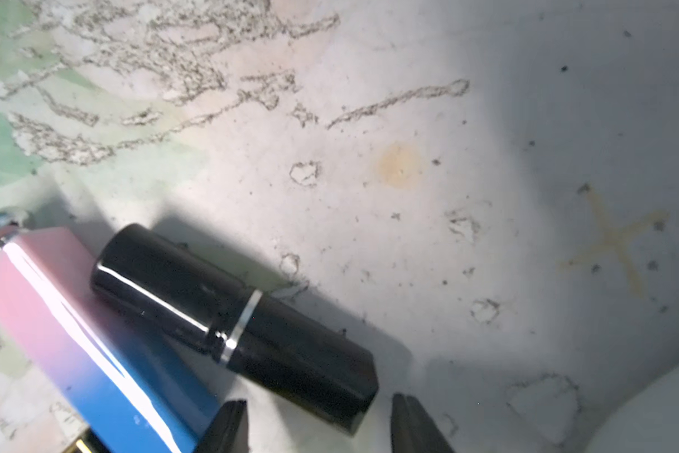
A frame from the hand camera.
Going by the hand-eye camera, the hand must shift toward the black tube at pixel (154, 281) up.
The lateral move that lines the hand up with the black tube at pixel (154, 281) is 0.04 m to the left.
